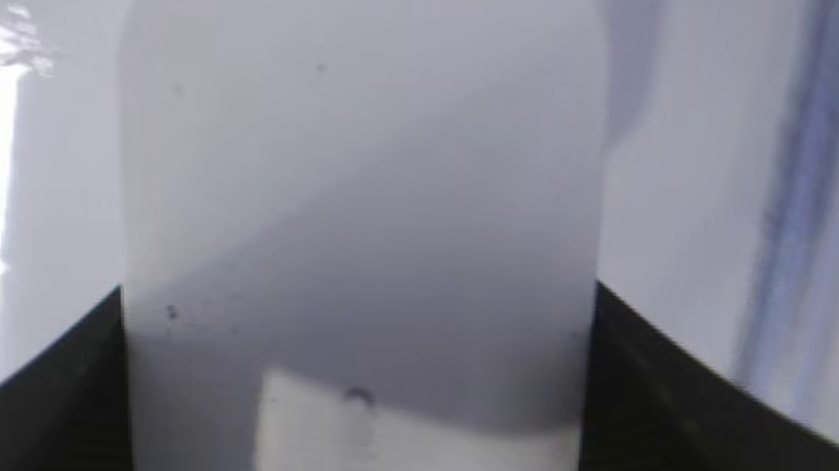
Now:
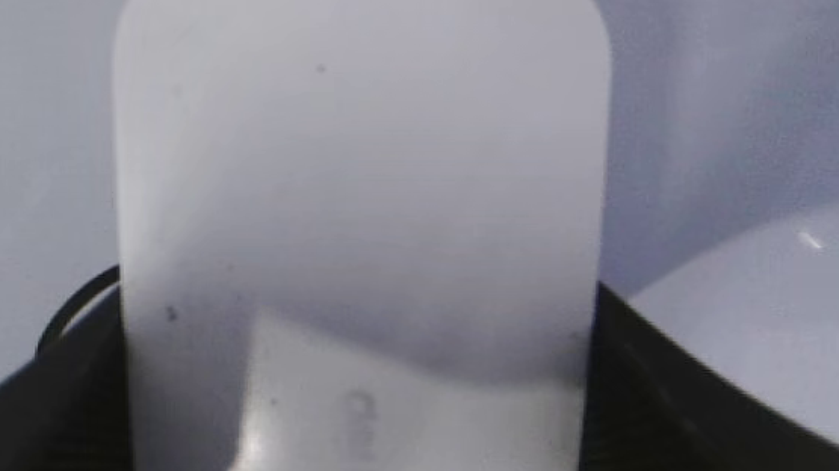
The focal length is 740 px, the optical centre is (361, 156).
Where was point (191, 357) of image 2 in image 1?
moved
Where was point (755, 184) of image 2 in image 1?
out of view
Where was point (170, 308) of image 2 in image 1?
moved
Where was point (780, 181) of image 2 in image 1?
out of view
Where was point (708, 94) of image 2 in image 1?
out of view
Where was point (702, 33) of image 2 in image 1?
out of view
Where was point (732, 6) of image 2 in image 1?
out of view
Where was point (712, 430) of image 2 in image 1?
on the gripper
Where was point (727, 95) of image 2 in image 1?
out of view
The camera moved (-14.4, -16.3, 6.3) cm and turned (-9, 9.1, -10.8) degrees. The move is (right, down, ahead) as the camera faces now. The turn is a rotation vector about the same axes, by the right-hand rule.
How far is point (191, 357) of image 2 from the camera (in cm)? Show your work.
In image 1: it moved, so can't triangulate
Depth by eye ≈ 9.9 cm
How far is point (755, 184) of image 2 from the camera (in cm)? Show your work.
In image 1: out of view, so can't triangulate
Depth by eye ≈ 12.9 cm
